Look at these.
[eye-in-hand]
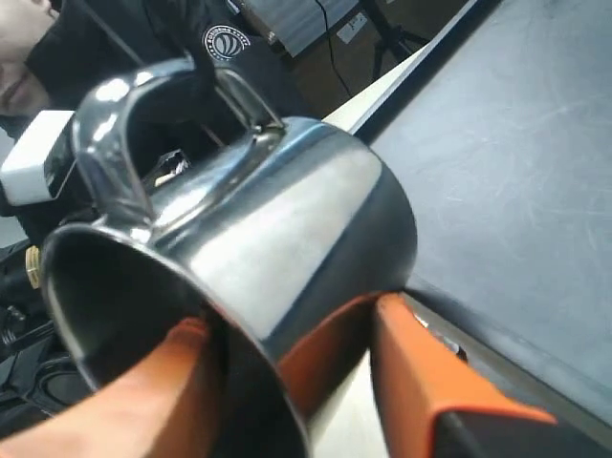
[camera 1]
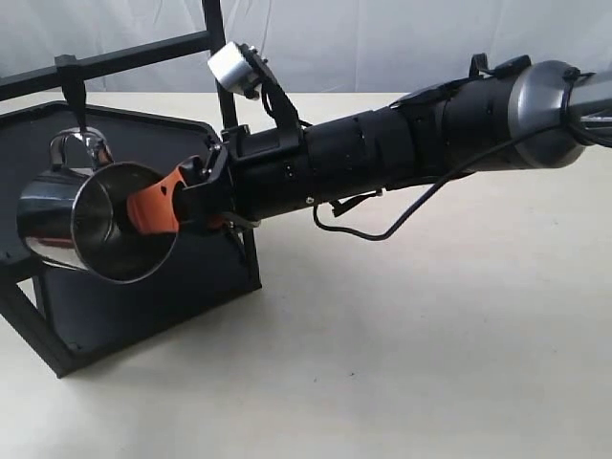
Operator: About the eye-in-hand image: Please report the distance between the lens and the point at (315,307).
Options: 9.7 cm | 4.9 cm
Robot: 9.7 cm
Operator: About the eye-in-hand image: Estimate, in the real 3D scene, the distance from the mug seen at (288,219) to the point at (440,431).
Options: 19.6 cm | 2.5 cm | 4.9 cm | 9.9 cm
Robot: 4.9 cm
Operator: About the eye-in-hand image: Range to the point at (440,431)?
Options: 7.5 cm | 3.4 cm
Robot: 7.5 cm
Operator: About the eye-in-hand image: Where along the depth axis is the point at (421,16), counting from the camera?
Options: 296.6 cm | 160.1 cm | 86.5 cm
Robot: 160.1 cm
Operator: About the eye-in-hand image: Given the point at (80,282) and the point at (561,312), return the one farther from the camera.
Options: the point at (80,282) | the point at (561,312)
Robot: the point at (561,312)
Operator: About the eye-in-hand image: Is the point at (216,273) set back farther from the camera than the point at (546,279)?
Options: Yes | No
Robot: No
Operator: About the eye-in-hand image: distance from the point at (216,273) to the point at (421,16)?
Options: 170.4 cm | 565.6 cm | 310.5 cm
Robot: 170.4 cm
